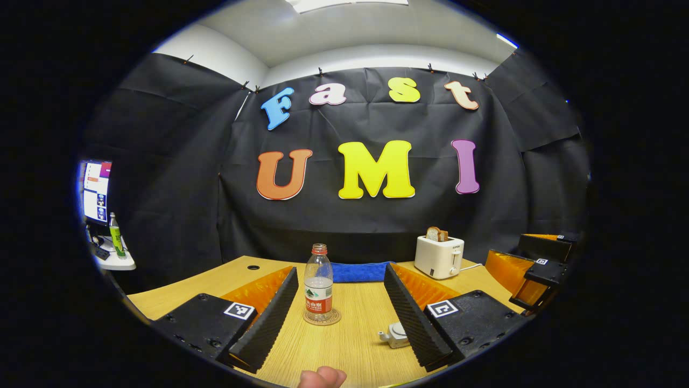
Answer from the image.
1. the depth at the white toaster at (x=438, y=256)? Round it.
about 45 cm
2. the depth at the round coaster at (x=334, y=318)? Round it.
about 29 cm
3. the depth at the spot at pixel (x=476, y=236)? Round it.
about 63 cm
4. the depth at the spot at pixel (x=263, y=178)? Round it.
about 77 cm
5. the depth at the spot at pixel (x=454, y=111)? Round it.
about 69 cm
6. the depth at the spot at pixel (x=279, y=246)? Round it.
about 72 cm
